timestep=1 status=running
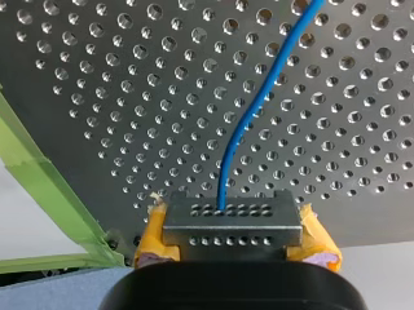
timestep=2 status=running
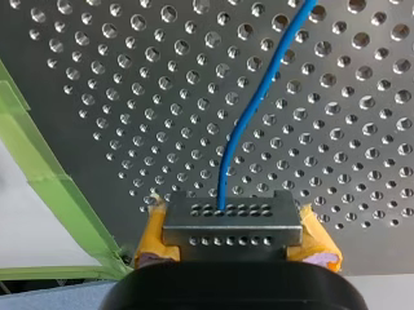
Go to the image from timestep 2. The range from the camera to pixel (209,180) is 31cm.
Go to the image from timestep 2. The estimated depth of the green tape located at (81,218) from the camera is 37cm.
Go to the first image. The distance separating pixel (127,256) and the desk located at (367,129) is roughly 27cm.
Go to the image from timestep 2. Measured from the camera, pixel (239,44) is 23cm away.
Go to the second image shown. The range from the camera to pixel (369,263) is 33cm.
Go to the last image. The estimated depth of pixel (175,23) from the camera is 23cm.
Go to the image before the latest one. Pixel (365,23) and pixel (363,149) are 9cm apart.
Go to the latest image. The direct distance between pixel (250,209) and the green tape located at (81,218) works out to 29cm.
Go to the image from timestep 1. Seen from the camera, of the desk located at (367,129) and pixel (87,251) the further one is pixel (87,251).
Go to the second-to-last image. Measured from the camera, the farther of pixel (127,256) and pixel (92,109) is pixel (127,256).
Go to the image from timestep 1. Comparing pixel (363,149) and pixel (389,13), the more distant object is pixel (363,149).
